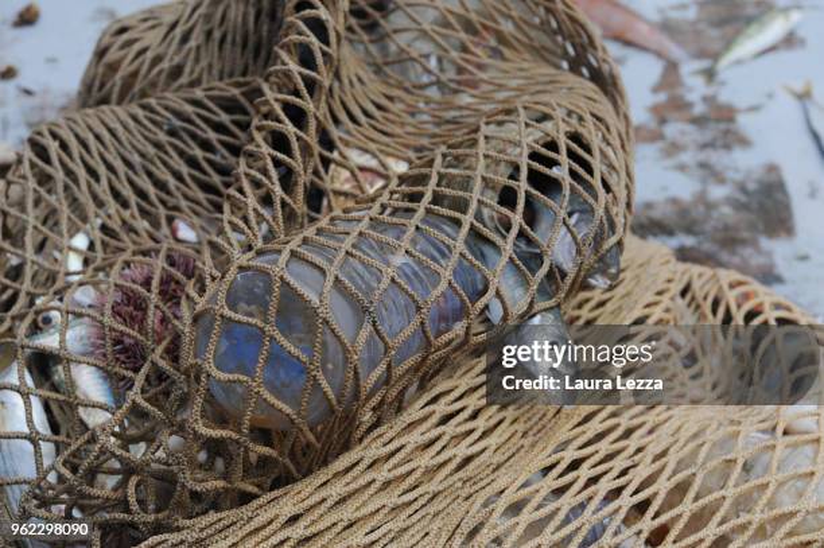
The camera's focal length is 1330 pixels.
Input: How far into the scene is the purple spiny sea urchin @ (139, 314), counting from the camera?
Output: 69.5cm
